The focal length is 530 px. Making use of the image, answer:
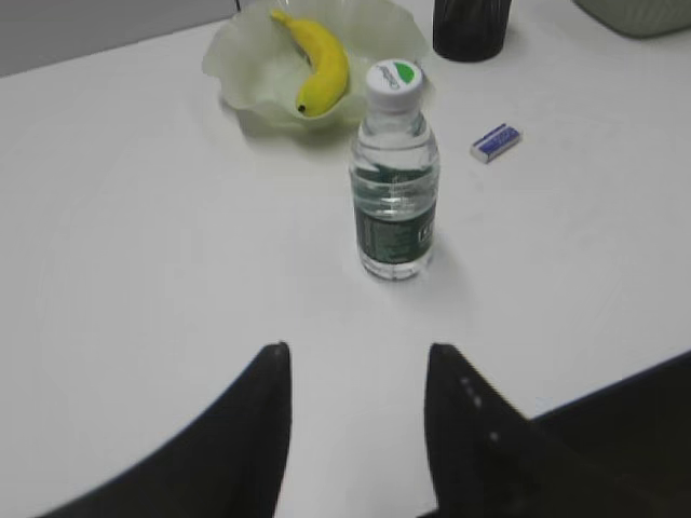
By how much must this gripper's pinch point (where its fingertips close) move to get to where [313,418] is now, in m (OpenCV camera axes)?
(-0.024, 0.082, 0.229)

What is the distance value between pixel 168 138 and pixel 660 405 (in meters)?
0.471

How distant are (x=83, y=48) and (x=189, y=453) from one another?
2.218 ft

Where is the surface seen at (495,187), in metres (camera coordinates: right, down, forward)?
(0.128, -0.045, 0.458)

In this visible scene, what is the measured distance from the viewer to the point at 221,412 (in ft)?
0.286

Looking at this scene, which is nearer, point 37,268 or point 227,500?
point 227,500

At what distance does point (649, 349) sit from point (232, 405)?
0.354 meters

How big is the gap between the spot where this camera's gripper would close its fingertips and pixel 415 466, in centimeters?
23.4

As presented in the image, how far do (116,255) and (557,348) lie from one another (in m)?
0.351

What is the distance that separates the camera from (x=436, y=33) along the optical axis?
22.56 inches

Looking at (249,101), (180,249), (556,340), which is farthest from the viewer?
(249,101)

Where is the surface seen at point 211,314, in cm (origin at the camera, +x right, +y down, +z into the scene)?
(-10.2, 5.7, 40.2)

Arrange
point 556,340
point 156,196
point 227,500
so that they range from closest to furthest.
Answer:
point 227,500, point 556,340, point 156,196

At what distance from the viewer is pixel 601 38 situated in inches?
22.69

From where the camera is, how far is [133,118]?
21.84 inches

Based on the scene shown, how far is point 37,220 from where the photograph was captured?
476mm

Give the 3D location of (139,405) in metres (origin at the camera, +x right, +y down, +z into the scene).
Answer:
(-0.140, 0.113, 0.364)

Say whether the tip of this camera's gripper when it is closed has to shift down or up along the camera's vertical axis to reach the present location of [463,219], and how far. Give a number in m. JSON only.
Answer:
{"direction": "up", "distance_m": 0.052}

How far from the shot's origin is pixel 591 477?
0.070 m

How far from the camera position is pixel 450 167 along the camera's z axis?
47.6 centimetres

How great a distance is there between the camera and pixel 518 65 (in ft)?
1.833

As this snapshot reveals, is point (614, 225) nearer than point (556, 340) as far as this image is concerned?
No

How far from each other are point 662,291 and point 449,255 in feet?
0.497

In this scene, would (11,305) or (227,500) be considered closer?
(227,500)

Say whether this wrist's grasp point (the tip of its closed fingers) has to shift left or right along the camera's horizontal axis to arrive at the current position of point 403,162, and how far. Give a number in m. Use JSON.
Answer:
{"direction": "right", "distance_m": 0.031}

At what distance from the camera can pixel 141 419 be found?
35.7 cm

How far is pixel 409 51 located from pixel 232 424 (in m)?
0.500
